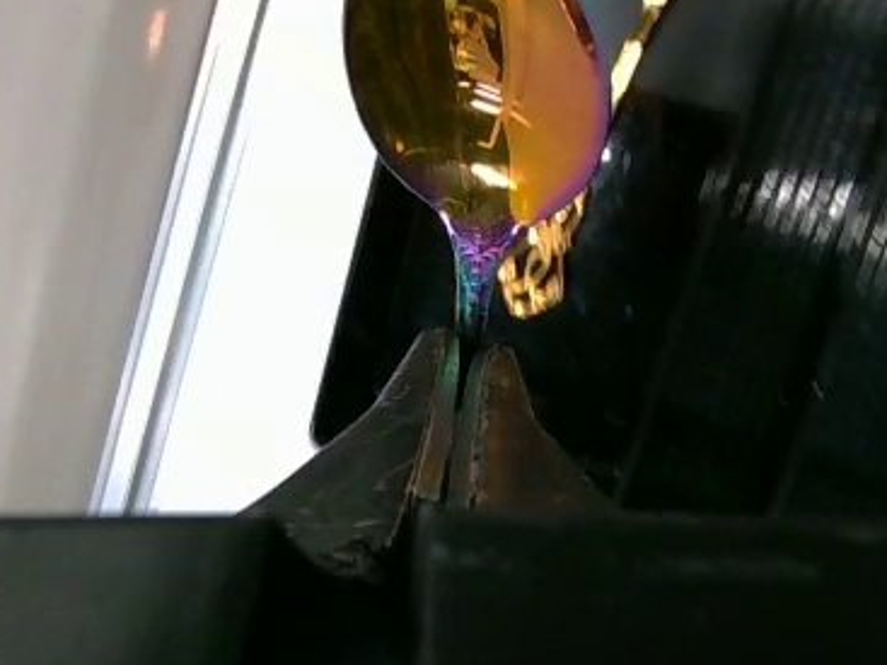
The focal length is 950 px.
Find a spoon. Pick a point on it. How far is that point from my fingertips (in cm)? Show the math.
Where the fingertips would meet: at (468, 361), depth: about 14.9 cm
Spoon: at (472, 59), depth: about 12.1 cm
Ahead = object depth - fingertip depth = 12.1 - 14.9 = -2.8 cm
Right of the fingertips: about 0.2 cm
Down from the fingertips: about -4.2 cm
Total distance = sqrt(ahead^2 + right^2 + down^2) = sqrt((-2.8)^2 + 0.2^2 + (-4.2)^2) = 5.1 cm
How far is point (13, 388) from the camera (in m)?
0.321
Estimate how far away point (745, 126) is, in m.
0.272
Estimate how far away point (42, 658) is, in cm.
3.1
